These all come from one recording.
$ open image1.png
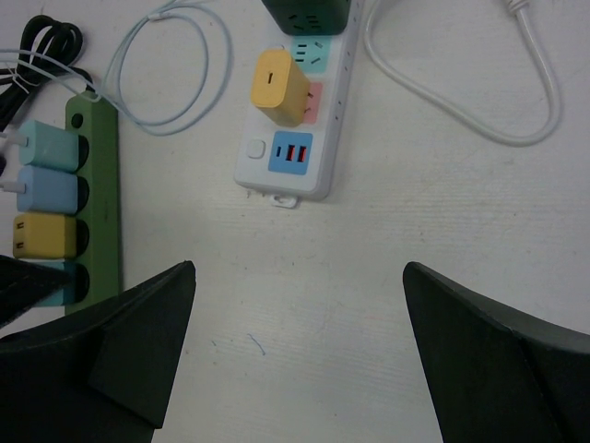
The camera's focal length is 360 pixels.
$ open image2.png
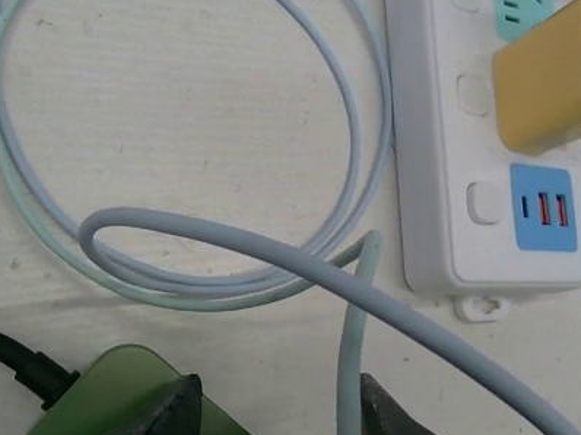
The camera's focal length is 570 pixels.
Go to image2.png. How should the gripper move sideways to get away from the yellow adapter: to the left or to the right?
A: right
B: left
B
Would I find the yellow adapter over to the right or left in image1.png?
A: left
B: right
A
